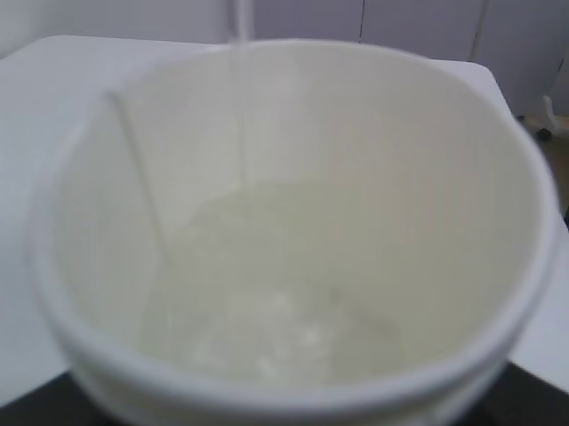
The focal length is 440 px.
**Which of the point at [454, 29] and the point at [9, 370] is at the greater distance from the camera?**
The point at [454, 29]

**Between the point at [198, 15] and the point at [560, 163], which is further from where the shot was taken?**
The point at [560, 163]

**Looking at this photo, would you say the point at [25, 321] is nearer to the camera than the point at [109, 74]? True or false?**
True

**what is distance of the point at [168, 33] to the camera**
72 centimeters

